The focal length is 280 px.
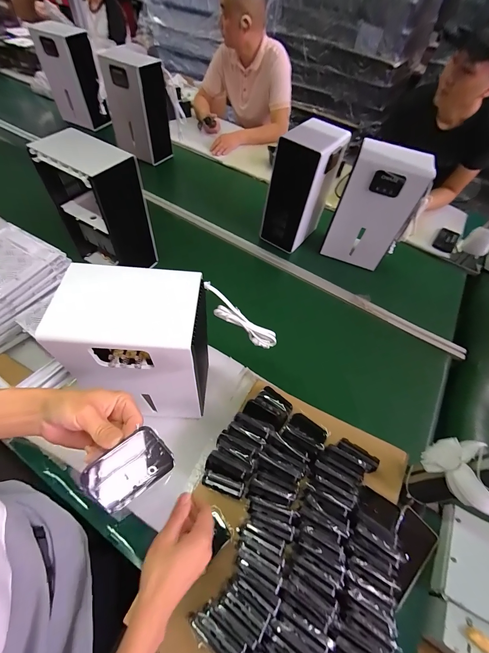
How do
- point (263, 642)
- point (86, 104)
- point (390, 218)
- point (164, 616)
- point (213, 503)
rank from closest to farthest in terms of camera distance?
point (164, 616) < point (263, 642) < point (213, 503) < point (390, 218) < point (86, 104)

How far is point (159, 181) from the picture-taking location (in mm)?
1333

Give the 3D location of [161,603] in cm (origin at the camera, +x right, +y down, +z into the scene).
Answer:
(-9.9, 33.2, 33.6)

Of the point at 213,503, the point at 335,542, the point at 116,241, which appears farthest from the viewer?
the point at 116,241

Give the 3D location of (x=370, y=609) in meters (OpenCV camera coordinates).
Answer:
(0.203, 0.453, 0.449)

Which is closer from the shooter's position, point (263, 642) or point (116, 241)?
point (263, 642)

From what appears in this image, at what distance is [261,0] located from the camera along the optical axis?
4.065ft

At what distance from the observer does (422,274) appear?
3.741 feet

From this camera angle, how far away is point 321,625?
43.2cm

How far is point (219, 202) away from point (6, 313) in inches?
38.24

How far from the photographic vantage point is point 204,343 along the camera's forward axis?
29.35 inches

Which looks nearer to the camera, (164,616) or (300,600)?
(164,616)

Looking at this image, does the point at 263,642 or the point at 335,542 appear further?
the point at 335,542

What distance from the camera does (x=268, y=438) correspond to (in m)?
0.588

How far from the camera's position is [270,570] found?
1.551 ft

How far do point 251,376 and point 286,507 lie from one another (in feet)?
0.975

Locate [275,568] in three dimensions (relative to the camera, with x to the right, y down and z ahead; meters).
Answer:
(0.052, 0.410, 0.474)

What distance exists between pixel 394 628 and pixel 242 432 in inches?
14.88

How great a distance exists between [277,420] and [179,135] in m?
1.390

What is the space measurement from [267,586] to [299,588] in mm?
53

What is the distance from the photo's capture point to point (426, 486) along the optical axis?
528 millimetres

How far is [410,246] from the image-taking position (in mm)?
1136

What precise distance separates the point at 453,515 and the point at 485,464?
240mm
